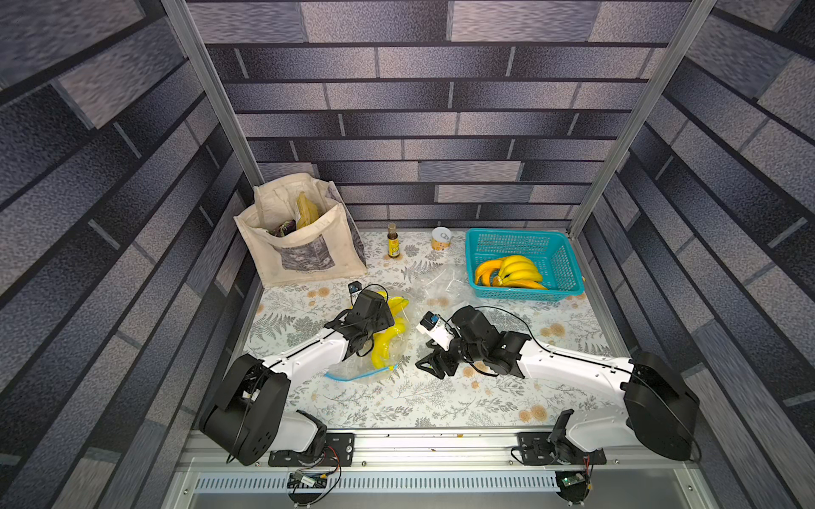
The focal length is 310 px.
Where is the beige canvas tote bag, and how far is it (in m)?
(330, 246), 0.938 m
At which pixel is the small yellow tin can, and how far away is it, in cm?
(440, 238), 114.2 cm
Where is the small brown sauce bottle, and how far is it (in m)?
(394, 244), 1.092 m
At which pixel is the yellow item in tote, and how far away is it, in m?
(308, 212), 0.959 m
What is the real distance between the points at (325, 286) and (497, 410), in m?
0.663
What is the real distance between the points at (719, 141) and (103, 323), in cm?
128.1
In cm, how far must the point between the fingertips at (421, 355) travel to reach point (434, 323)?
13.6
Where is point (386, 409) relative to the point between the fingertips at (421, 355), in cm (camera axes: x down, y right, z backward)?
14.8, -9.1, -1.9
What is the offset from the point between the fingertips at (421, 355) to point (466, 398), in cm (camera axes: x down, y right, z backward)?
12.8, 12.4, -3.6
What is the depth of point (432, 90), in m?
0.871
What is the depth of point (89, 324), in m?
0.526
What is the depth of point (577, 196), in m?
1.154
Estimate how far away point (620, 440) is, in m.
0.535
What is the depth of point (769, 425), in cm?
58.6
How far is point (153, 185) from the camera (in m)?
0.656
